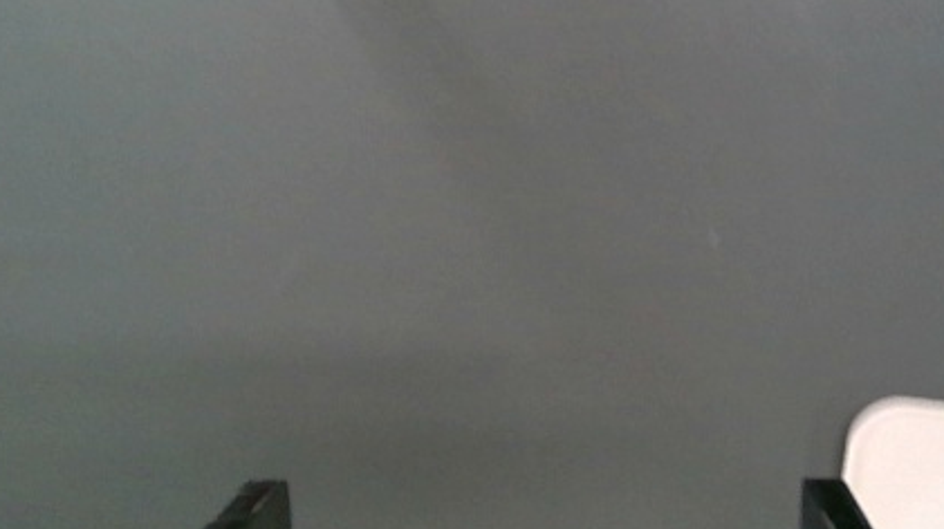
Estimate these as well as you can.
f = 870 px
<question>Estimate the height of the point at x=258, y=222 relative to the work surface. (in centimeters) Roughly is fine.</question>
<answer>It's 0 centimeters up.</answer>
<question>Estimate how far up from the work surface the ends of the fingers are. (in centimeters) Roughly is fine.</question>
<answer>I'd estimate 39 centimeters.</answer>
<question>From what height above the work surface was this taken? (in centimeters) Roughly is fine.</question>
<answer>The camera is at 54 centimeters.</answer>
